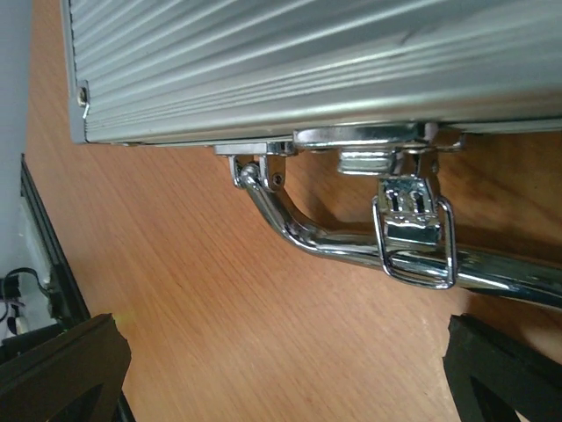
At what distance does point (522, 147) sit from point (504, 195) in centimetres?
1.2

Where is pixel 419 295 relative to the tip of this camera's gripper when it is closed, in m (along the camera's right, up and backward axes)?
(0.041, 0.008, -0.008)

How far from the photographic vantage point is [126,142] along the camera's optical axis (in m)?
0.101

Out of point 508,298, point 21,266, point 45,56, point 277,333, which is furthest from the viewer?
point 21,266

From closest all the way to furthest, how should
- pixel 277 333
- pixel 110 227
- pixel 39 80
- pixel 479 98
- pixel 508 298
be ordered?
pixel 479 98, pixel 508 298, pixel 277 333, pixel 110 227, pixel 39 80

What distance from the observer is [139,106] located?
0.084 m

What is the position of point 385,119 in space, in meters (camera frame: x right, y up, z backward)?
(0.014, 0.012, -0.045)

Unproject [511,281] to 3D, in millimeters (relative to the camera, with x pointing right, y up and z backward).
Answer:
(54, -17, -80)

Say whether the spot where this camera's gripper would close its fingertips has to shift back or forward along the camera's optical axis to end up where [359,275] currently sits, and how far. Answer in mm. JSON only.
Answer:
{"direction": "forward", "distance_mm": 22}

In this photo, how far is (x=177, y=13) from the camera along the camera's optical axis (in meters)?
0.070

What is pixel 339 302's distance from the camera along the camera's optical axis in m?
0.125

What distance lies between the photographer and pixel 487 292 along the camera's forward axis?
8.5 cm

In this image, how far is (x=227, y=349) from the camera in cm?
17.9

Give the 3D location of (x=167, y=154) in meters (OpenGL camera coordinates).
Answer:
(-0.066, 0.033, -0.199)

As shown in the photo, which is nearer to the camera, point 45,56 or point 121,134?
point 121,134

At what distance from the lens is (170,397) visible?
23.5 centimetres

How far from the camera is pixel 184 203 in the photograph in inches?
7.56

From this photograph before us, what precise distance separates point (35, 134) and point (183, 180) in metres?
0.334

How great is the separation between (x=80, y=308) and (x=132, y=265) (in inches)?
6.00

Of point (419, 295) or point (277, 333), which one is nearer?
point (419, 295)

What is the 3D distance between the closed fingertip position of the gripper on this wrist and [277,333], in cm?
5.8

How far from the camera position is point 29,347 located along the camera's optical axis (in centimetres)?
33.8

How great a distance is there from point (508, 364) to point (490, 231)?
0.033 meters

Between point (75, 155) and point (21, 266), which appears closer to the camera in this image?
point (75, 155)

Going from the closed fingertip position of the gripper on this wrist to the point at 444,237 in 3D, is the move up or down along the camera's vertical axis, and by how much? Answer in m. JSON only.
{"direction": "up", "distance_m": 0.027}

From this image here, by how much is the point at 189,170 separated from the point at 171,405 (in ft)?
0.546

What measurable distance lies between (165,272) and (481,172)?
18.7 cm
